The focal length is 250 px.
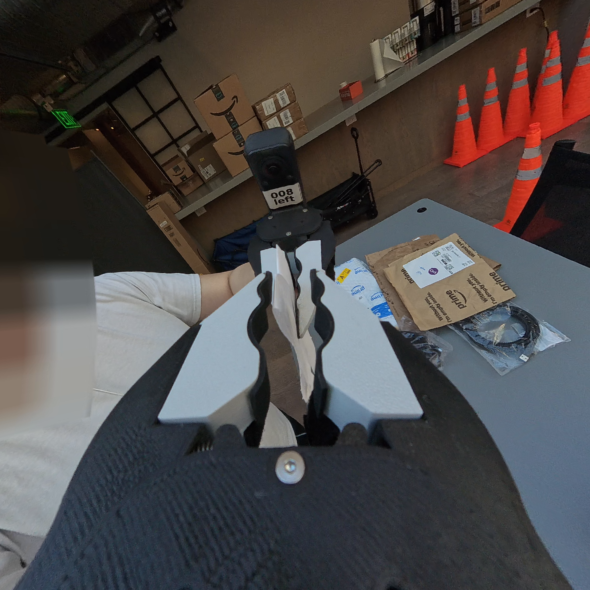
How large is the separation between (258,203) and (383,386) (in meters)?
2.957

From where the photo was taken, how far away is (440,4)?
7.816 feet

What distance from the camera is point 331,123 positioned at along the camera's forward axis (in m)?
2.236

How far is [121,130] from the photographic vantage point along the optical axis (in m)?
3.850

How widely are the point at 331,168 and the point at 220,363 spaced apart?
3.037 meters

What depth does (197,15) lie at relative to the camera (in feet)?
10.888

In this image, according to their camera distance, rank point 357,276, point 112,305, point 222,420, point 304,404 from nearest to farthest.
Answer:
point 222,420, point 112,305, point 357,276, point 304,404

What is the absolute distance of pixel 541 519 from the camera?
1.216 ft

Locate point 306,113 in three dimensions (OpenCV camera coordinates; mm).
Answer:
(163, -2633, 3591)

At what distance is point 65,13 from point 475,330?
3.337 meters

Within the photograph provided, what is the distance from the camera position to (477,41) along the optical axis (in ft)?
7.582

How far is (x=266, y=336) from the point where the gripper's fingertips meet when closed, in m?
2.134

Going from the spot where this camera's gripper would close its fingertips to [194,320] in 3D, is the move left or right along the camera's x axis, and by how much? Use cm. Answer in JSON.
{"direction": "left", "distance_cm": 21.9}

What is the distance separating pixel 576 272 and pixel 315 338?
2.202 feet

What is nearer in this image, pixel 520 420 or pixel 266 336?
pixel 520 420

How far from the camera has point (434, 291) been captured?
674 millimetres

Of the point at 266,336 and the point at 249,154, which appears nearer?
the point at 249,154

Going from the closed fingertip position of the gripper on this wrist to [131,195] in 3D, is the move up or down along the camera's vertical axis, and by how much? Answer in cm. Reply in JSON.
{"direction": "up", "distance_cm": 91.1}

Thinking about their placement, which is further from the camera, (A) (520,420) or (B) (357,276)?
(B) (357,276)

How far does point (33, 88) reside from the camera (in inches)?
123.94

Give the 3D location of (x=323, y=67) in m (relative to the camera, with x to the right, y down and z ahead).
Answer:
(0.380, -3.072, 3.342)

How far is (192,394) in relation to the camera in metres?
0.069

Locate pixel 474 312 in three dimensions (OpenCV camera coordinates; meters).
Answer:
(0.438, 0.044, 0.605)

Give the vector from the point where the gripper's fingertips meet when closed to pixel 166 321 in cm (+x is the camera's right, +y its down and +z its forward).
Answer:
(-24.3, 6.4, 31.6)

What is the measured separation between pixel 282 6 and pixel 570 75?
3526 mm

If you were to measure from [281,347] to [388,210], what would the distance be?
1926 millimetres

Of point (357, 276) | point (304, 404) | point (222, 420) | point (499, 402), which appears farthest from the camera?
point (304, 404)
